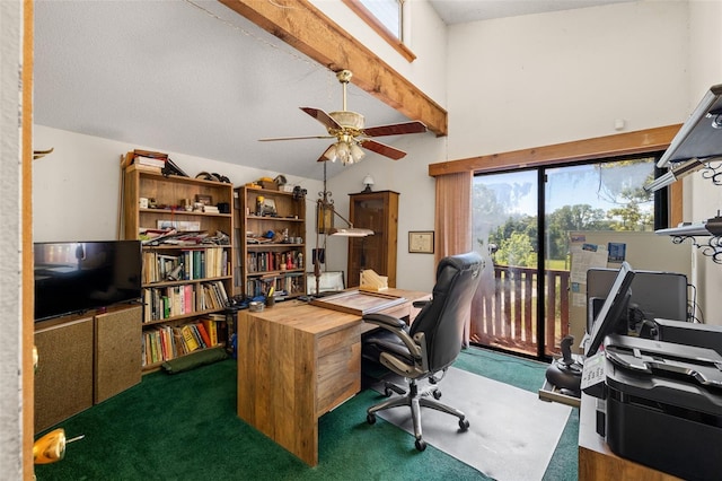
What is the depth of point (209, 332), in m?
3.221
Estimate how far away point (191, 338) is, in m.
3.066
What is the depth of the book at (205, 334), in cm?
318.5
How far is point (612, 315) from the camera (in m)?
1.054
